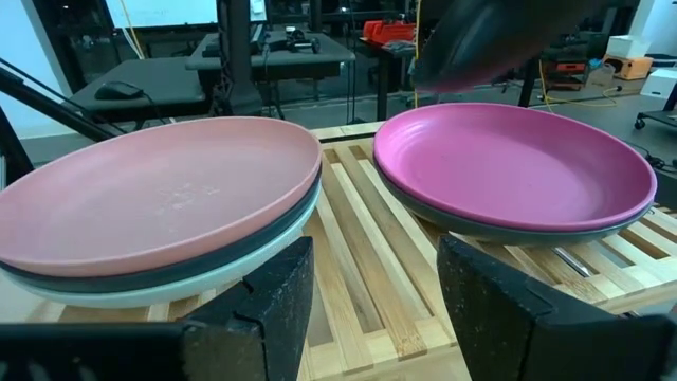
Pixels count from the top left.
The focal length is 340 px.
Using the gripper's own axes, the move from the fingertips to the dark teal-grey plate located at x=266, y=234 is 5.2 cm left, 2.9 cm down and 6.5 cm forward.
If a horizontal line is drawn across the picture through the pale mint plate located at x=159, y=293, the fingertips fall above it.
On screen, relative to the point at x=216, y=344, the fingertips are higher.
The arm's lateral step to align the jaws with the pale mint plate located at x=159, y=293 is 9.9 cm left.
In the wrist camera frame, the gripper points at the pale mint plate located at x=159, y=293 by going down.
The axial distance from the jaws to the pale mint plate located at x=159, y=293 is 3.8 cm.
